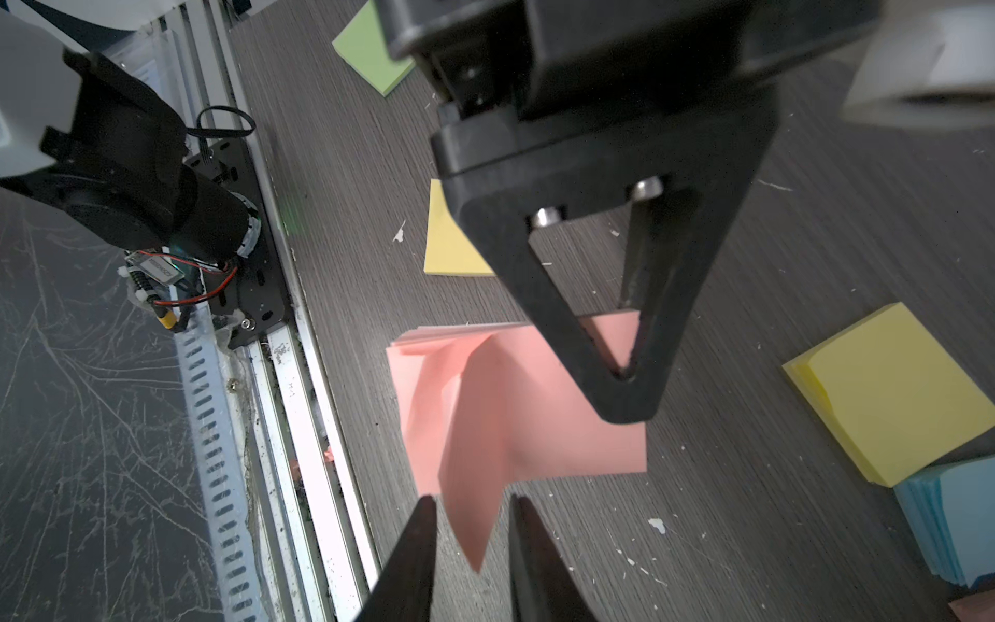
Q: Alignment to the curled pink page @ x=499, y=420, two components please: lateral and vertical.
A: Right: 5 millimeters, up: 12 millimeters.
Q: Tell me the distance from the viewpoint to the curled pink page @ x=499, y=420.
A: About 109 millimeters.
